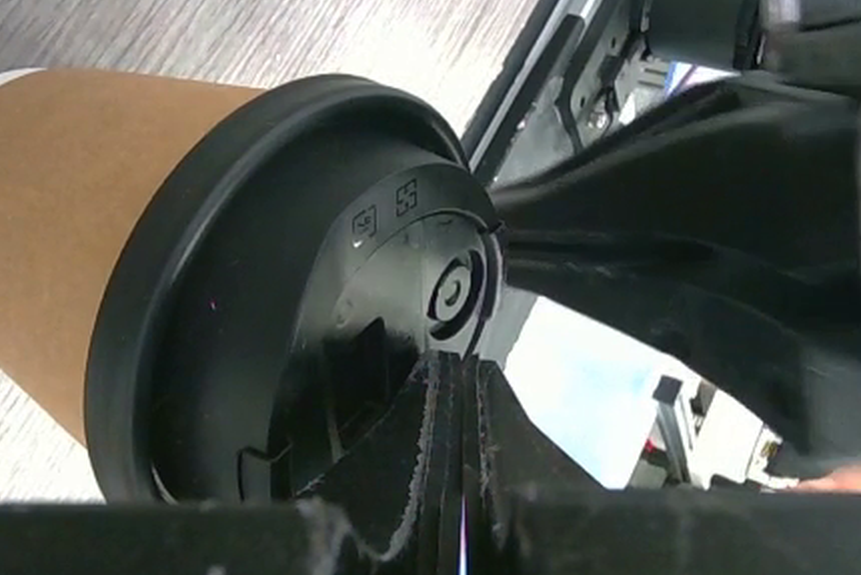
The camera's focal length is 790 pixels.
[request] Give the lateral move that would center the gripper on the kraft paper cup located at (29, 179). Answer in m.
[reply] Should be 0.067m to the left.
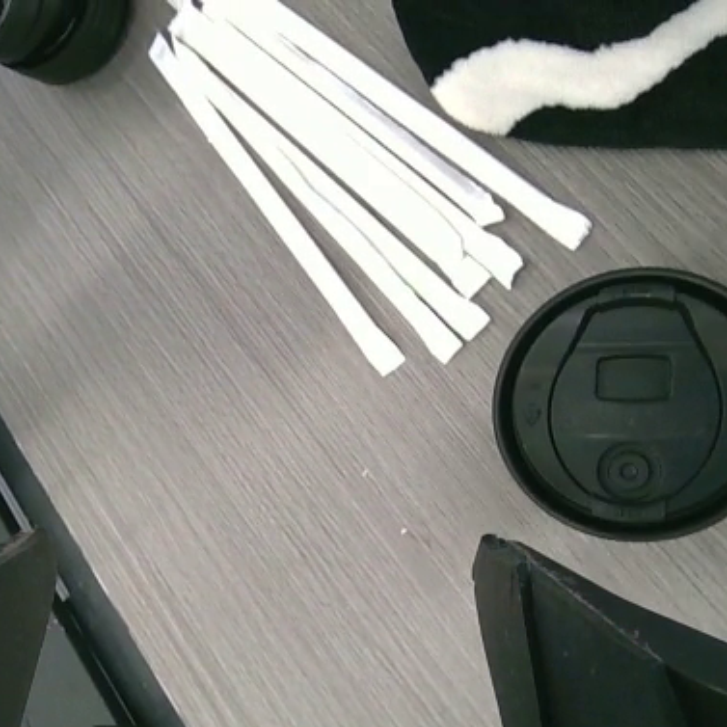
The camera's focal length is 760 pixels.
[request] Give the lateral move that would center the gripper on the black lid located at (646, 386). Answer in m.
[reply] Should be 0.116m to the right.
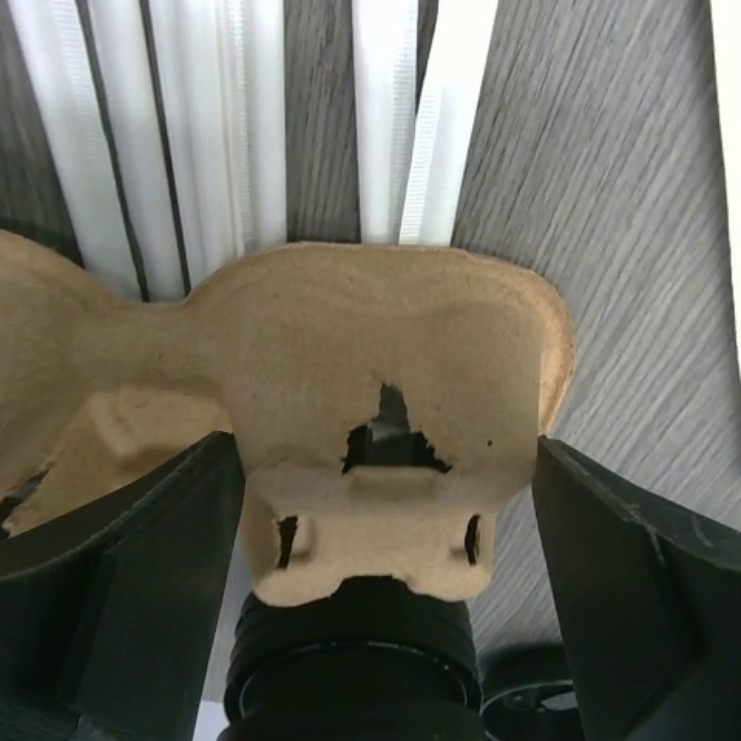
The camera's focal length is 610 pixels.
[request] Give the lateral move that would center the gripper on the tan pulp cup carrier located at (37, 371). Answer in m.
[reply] Should be 0.074m to the left.
